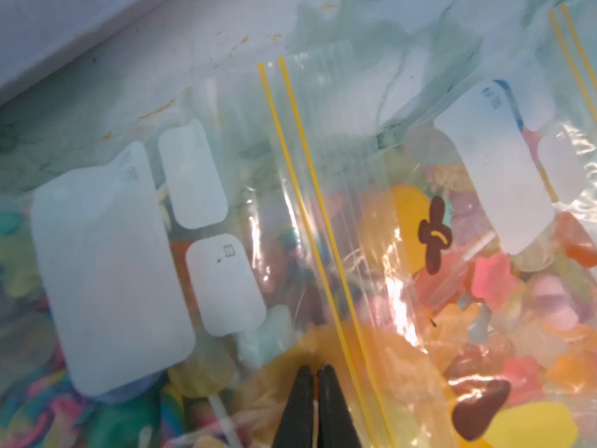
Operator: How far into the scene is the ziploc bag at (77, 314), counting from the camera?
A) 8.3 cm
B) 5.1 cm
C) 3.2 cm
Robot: A
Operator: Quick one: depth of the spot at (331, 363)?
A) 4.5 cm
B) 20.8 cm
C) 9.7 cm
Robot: C
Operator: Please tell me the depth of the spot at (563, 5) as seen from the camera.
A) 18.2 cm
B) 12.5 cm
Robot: B
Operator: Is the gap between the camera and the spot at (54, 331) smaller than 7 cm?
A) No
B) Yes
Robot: A
